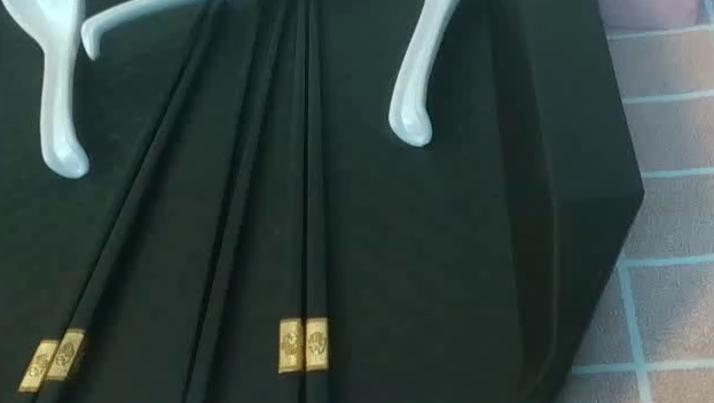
in the picture how much farther away the surface at (448, 20) is than the chopsticks near (301, 209)
A rough figure will do. Spell it out.

seven centimetres

Can you tell me whether the surface at (713, 32) or the surface at (641, 338) is closer to the camera?

the surface at (641, 338)

What's the distance from my viewpoint to the surface at (38, 400)? A rough figure will do. Spell it out.

thirty-two centimetres

The surface at (713, 32) is how far from the chopsticks near (301, 209)? A rough figure will do. Spell it out.

seventeen centimetres

Estimate depth: the surface at (134, 396). A rough figure will do. Spell it out.

thirty-two centimetres

Tell me how far into the scene the surface at (642, 386) sits, measured from the camera. A rough figure will do. Spell it out.

twenty-nine centimetres

